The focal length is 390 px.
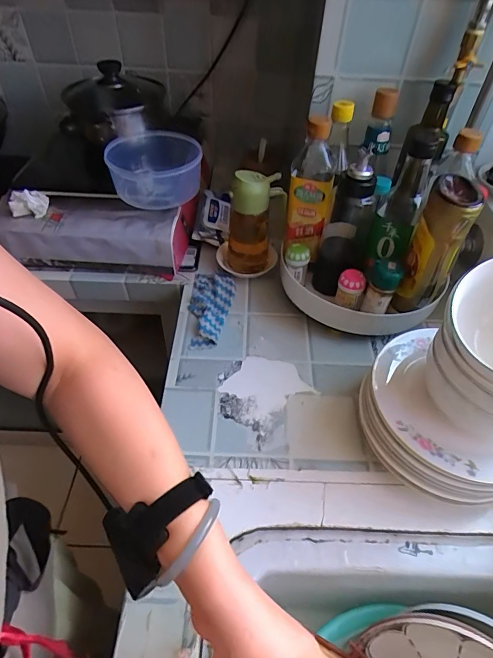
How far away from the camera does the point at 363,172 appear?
20.06 inches

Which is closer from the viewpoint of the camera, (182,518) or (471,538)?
(182,518)

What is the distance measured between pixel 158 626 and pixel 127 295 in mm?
514

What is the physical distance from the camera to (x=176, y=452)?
1.053 ft

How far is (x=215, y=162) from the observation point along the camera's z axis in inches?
37.54

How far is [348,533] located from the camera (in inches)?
17.32

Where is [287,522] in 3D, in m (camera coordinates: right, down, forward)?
(0.046, 0.218, 0.444)

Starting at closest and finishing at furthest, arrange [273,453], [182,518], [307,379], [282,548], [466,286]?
1. [182,518]
2. [466,286]
3. [282,548]
4. [273,453]
5. [307,379]

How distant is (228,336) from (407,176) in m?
0.341

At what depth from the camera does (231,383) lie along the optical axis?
56.0cm

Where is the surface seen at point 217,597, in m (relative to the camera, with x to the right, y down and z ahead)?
(-0.020, 0.186, 0.273)

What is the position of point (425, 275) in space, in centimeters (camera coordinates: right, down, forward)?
(23.5, -7.1, 51.8)

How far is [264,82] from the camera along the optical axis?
2.730ft

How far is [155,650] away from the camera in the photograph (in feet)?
1.211

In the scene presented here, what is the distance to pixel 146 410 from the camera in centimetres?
32.3

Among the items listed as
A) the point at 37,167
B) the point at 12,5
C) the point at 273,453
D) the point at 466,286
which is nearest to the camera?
the point at 466,286

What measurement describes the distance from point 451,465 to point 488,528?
0.113m

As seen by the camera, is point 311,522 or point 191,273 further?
point 191,273

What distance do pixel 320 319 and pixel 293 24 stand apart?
49.3cm

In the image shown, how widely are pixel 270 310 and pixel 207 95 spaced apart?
59.3 cm

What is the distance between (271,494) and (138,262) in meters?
0.426

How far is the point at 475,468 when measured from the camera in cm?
40.3

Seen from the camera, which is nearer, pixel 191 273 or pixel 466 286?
pixel 466 286
